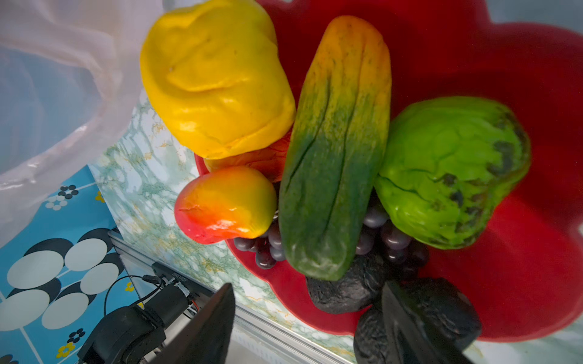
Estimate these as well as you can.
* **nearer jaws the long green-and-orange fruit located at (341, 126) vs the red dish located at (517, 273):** long green-and-orange fruit
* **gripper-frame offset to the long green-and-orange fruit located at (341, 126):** right by 0.6 inches, then up by 2.6 inches, then forward by 1.1 inches
